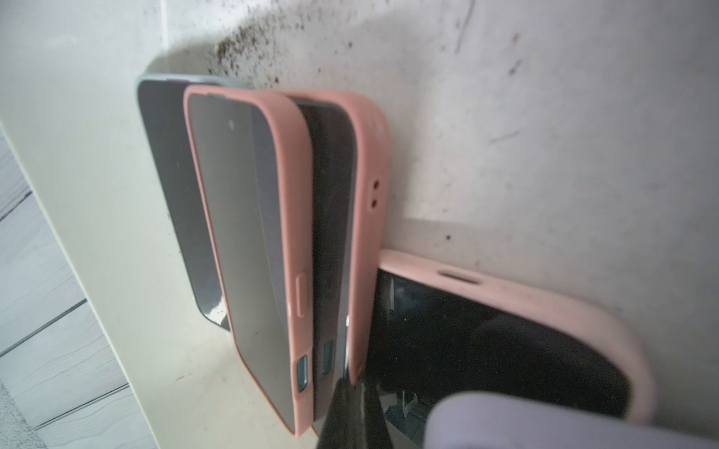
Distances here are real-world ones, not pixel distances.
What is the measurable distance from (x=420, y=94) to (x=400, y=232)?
1.52 inches

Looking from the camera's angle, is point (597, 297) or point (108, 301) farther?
point (108, 301)

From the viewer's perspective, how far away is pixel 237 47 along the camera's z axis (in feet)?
0.347

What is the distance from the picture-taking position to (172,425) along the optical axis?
0.598 feet

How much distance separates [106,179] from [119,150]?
17mm

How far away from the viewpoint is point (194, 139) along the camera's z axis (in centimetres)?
11.2

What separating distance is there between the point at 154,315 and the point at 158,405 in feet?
0.209

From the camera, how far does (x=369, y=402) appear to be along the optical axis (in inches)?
3.00

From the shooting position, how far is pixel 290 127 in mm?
67

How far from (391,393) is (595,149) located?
0.296ft

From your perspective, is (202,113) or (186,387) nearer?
(202,113)

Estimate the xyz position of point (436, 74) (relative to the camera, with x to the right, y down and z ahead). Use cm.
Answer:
(2.0, -3.7, 6.2)

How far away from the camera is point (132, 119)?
137 mm

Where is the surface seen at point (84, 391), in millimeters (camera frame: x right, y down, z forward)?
(-502, 269, 466)

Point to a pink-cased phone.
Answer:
(506, 334)

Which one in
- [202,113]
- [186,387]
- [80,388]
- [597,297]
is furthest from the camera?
[80,388]

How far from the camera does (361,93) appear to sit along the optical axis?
7.7cm

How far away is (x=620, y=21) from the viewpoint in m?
0.042
